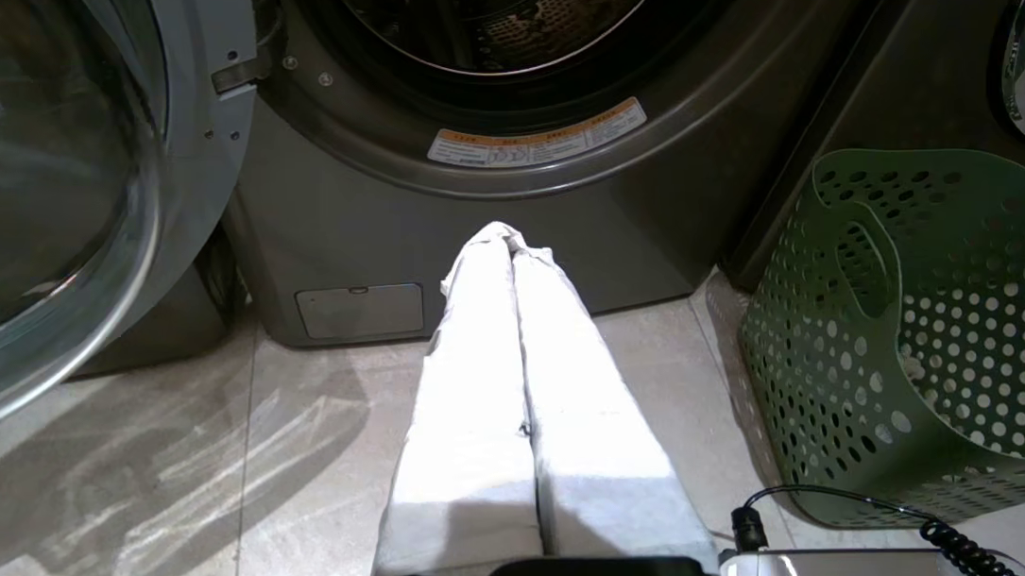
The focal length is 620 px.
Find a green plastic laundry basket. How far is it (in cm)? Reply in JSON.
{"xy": [875, 424], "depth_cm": 58.7}
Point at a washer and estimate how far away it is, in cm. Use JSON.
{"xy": [560, 120], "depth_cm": 66.4}
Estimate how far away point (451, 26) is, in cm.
93.4
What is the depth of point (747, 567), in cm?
48.4
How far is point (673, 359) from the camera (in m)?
0.888
